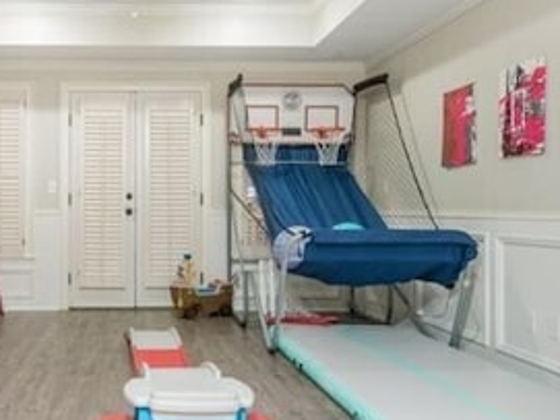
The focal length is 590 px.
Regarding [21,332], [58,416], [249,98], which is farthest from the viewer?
[249,98]

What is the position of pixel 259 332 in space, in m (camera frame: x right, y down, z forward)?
(-0.21, 1.00, 4.99)

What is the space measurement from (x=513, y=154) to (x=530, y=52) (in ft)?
1.93

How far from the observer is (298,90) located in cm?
561

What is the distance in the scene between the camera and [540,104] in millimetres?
3757

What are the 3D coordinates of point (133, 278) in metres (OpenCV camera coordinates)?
(-1.47, 0.68, 5.76)

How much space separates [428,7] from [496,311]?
7.01 feet

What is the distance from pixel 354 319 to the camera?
17.6ft

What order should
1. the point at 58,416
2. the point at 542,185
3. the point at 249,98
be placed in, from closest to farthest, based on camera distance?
1. the point at 58,416
2. the point at 542,185
3. the point at 249,98

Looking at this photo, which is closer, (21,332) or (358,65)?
(21,332)

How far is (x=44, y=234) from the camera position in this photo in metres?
5.50

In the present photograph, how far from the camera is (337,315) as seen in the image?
5594 mm

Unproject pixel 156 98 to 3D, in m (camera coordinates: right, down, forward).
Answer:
(-1.25, -1.12, 5.79)

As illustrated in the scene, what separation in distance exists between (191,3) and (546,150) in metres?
2.94

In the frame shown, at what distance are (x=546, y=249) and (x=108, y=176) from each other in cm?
370

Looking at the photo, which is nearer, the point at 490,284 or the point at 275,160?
the point at 490,284

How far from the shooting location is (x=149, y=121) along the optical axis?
227 inches

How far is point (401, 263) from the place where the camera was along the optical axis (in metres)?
3.95

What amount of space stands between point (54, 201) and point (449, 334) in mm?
3606

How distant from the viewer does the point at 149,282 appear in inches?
228

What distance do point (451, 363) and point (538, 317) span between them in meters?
0.52

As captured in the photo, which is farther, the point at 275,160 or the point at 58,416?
the point at 275,160

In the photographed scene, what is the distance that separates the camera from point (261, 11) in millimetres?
5325
